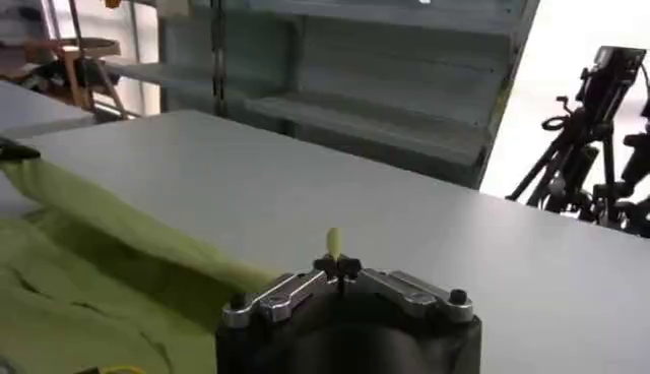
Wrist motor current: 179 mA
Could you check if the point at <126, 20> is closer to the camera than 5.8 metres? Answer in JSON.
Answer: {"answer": true}
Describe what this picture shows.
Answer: A black and metal gripper is over a pale table with yellow-green fabric on it, with empty shelves and dark equipment on stands in the background.
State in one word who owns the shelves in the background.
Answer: Unknown
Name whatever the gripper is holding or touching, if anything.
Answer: Yellow-green fabric
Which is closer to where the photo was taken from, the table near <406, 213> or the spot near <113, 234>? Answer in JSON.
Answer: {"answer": "spot near <113, 234>"}
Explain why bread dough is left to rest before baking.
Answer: Resting gives the yeast time to produce gas, which makes the dough rise and the bread lighter.
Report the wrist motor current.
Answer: The wrist motor current is 179 mA.
